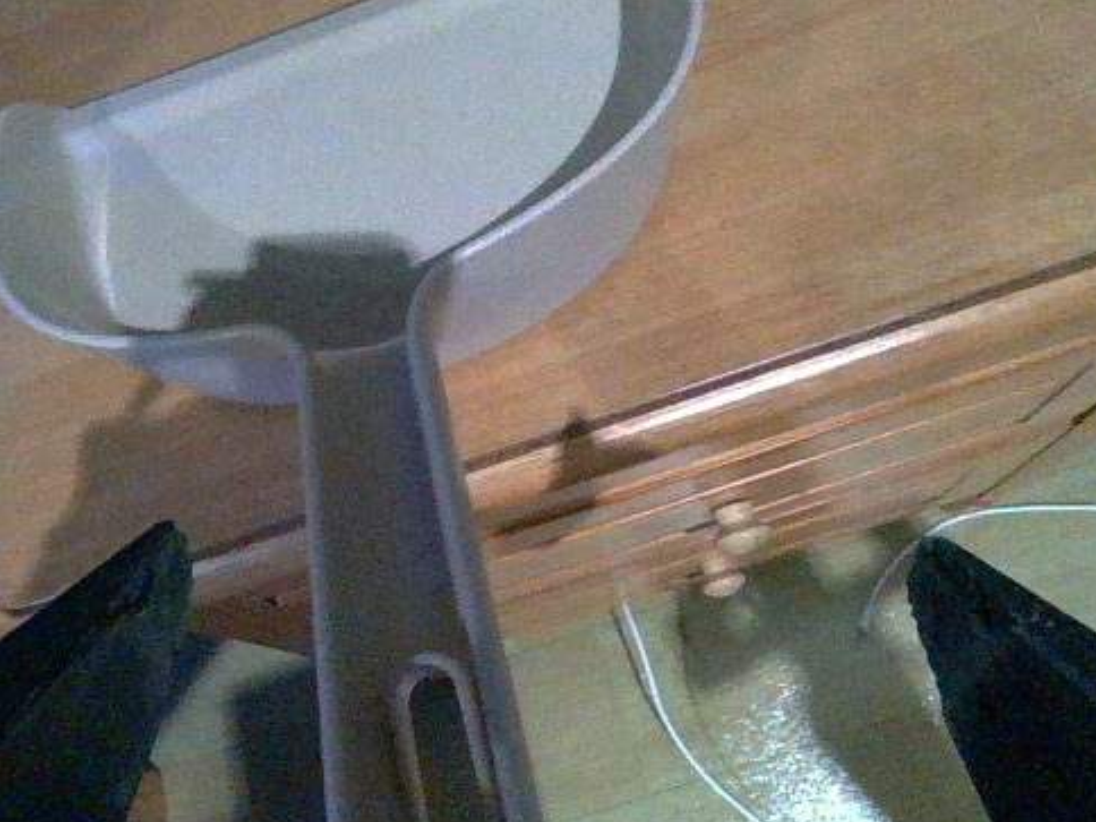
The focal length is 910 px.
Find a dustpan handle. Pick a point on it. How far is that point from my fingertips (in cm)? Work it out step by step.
Where the fingertips would meet: pixel (546, 561), depth ≈ 10.2 cm
Dustpan handle: pixel (406, 626), depth ≈ 16.0 cm
Forward = object depth - fingertip depth = 16.0 - 10.2 = 5.8 cm
Right of the fingertips ≈ -2.0 cm
Down from the fingertips ≈ 2.4 cm
Total distance = √(forward² + right² + down²) = √(5.8² + (-2.0)² + 2.4²) = 6.6 cm
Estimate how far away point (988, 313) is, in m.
0.244
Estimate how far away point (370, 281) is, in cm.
28.3
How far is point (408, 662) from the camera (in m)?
0.155
